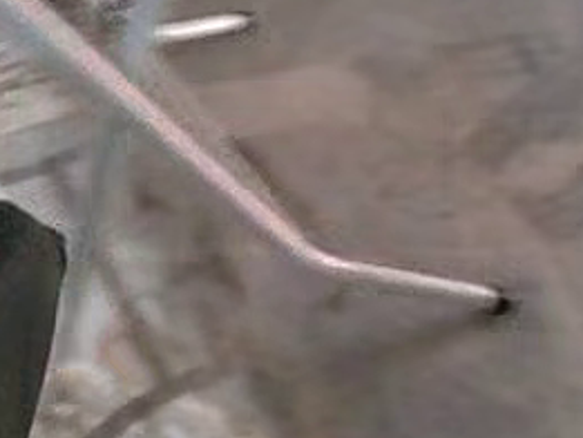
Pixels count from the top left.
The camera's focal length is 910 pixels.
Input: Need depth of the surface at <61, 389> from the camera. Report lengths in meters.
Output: 0.875 meters.
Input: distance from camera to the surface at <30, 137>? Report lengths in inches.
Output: 42.8 inches.
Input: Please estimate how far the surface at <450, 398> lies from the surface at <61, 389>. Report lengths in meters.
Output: 0.374 meters.
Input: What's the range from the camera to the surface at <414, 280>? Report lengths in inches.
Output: 33.3 inches.
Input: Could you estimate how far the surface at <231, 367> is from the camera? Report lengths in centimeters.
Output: 87.9 centimeters.
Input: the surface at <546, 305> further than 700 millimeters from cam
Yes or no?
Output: Yes.
